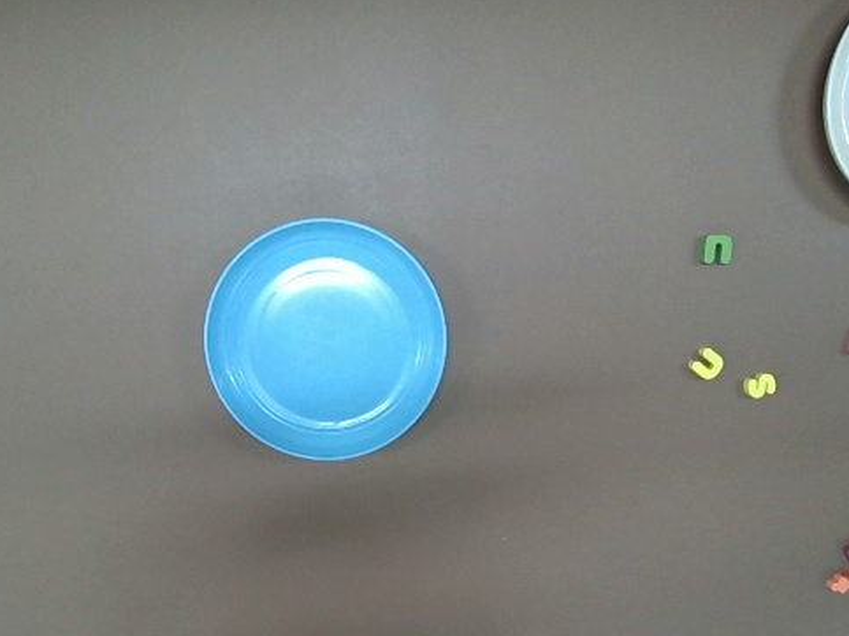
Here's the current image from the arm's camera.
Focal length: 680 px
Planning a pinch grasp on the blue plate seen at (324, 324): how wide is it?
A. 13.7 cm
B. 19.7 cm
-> B
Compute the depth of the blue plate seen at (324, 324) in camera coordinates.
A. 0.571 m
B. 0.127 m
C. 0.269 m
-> A
